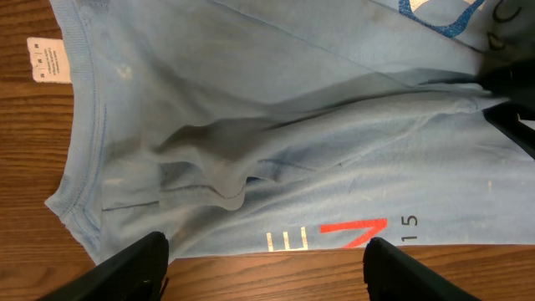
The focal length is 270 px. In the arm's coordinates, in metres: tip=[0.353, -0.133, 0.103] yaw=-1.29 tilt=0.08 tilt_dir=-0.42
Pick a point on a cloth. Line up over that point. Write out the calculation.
Cloth: pixel (276, 136)
Going straight down, the gripper lands at: (259, 146)
Error right in the picture: about 0.011 m
Error up in the picture: about 0.007 m
Picture right, in the arm's axes = (cos(yaw), sin(yaw)) = (cos(-1.29), sin(-1.29)) = (0.277, -0.961)
Picture up, in the arm's axes = (-sin(yaw), cos(yaw)) = (0.961, 0.277)
Move = error right * picture right + error up * picture up = 0.011 * (0.277, -0.961) + 0.007 * (0.961, 0.277) = (0.010, -0.009) m
Goal = tip + move = (0.353, -0.133) + (0.010, -0.009) = (0.363, -0.142) m
Distance to move = sqrt(0.010^2 + (-0.009)^2) = 0.013 m
Already lined up (within 0.02 m)? 0.013 < 0.02, so yes
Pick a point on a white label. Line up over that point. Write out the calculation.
White label: pixel (48, 59)
Going straight down, the gripper lands at: (259, 146)
Error right in the picture: about -0.133 m
Error up in the picture: about 0.055 m
Picture right, in the arm's axes = (cos(yaw), sin(yaw)) = (cos(-1.29), sin(-1.29)) = (0.277, -0.961)
Picture up, in the arm's axes = (-sin(yaw), cos(yaw)) = (0.961, 0.277)
Move = error right * picture right + error up * picture up = -0.133 * (0.277, -0.961) + 0.055 * (0.961, 0.277) = (0.016, 0.143) m
Goal = tip + move = (0.353, -0.133) + (0.016, 0.143) = (0.369, 0.010) m
Distance to move = sqrt(0.016^2 + 0.143^2) = 0.144 m
Already lined up (within 0.02 m)? 0.144 >= 0.02, so no
